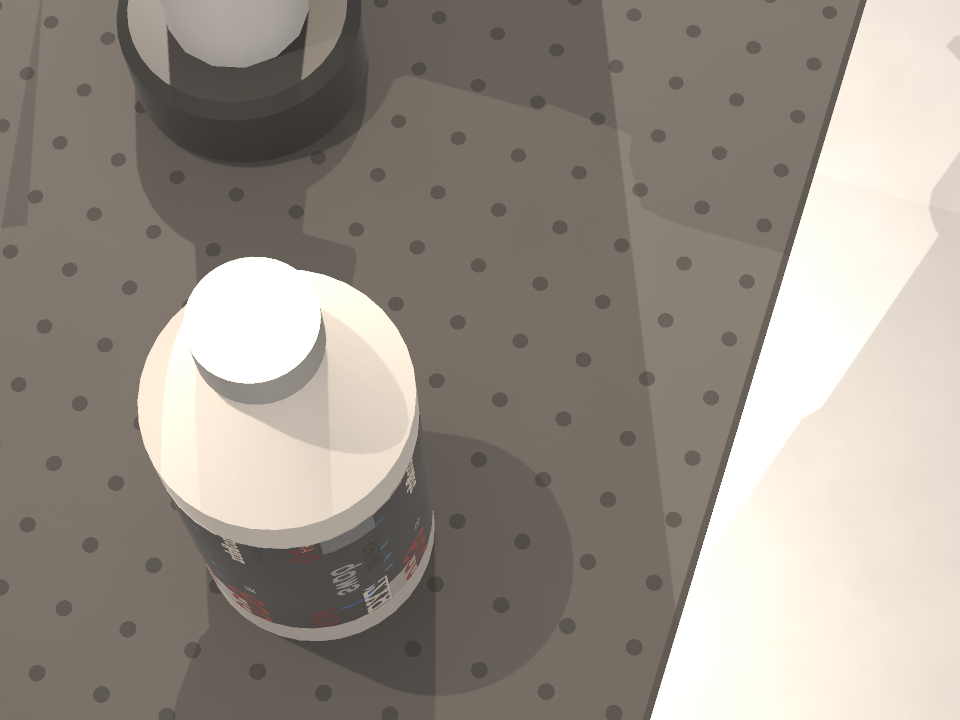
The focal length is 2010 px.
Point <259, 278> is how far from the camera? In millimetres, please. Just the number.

440

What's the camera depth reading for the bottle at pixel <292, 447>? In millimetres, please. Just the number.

455

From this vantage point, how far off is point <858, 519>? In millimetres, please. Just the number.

1340

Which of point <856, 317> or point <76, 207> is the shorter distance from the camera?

point <76, 207>

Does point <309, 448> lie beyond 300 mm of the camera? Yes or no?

yes

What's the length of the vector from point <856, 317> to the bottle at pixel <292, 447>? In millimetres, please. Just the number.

988

